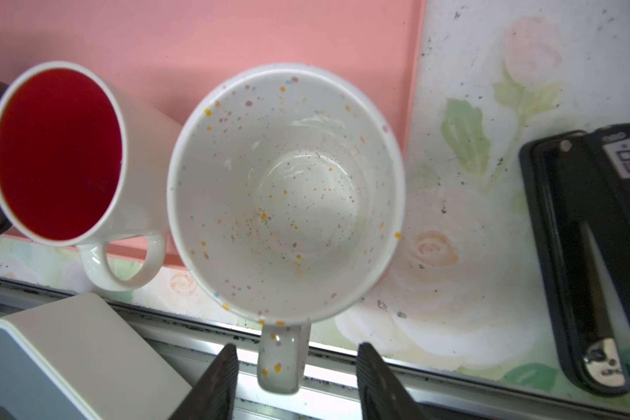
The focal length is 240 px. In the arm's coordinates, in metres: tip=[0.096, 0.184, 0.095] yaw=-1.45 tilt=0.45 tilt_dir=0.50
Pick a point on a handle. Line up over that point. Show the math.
Handle: pixel (280, 363)
Where the gripper would land: (294, 355)
Error right in the picture ≈ -0.005 m
Error up in the picture ≈ -0.003 m
Picture right, in the arm's axes = (cos(yaw), sin(yaw)) = (cos(-1.45), sin(-1.45)) = (0.121, -0.993)
Picture up, in the arm's axes = (-sin(yaw), cos(yaw)) = (0.993, 0.121)
Move = error right * picture right + error up * picture up = -0.005 * (0.121, -0.993) + (-0.003) * (0.993, 0.121) = (-0.004, 0.005) m
New position = tip + move = (0.096, 0.184) + (-0.004, 0.005) = (0.092, 0.189) m
Distance to move = sqrt((-0.004)^2 + 0.005^2) = 0.006 m
Lined up already (within 0.02 m)? 0.006 < 0.02, so yes
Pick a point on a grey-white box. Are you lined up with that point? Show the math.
Grey-white box: pixel (58, 363)
Where the gripper would land: (294, 355)
Error right in the picture ≈ -0.159 m
Error up in the picture ≈ -0.036 m
Picture right, in the arm's axes = (cos(yaw), sin(yaw)) = (cos(-1.45), sin(-1.45)) = (0.121, -0.993)
Picture up, in the arm's axes = (-sin(yaw), cos(yaw)) = (0.993, 0.121)
Move = error right * picture right + error up * picture up = -0.159 * (0.121, -0.993) + (-0.036) * (0.993, 0.121) = (-0.055, 0.154) m
New position = tip + move = (0.096, 0.184) + (-0.055, 0.154) = (0.041, 0.338) m
Distance to move = sqrt((-0.055)^2 + 0.154^2) = 0.164 m
Lined up (within 0.02 m)? 0.164 >= 0.02, so no
